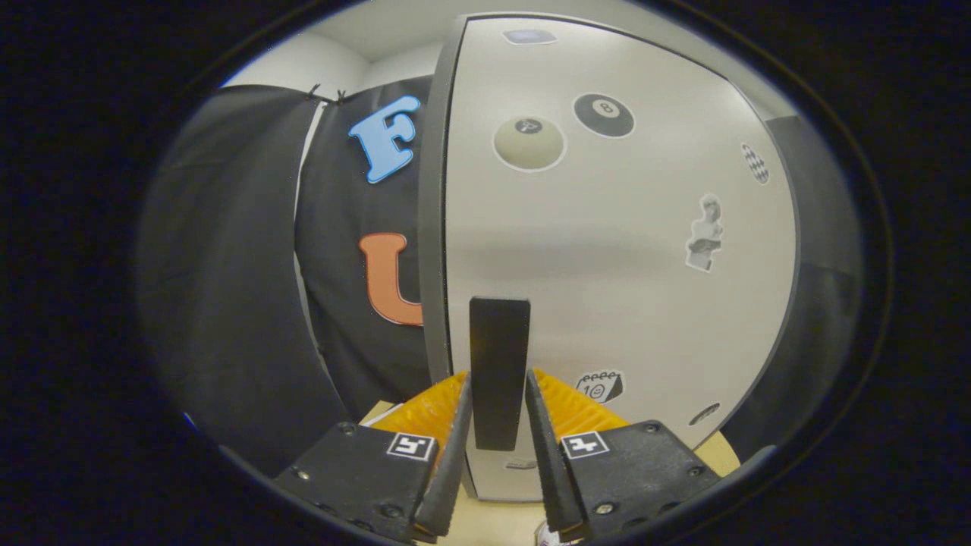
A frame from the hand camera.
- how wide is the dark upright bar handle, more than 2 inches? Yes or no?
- No
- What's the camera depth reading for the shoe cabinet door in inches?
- 5.7 inches
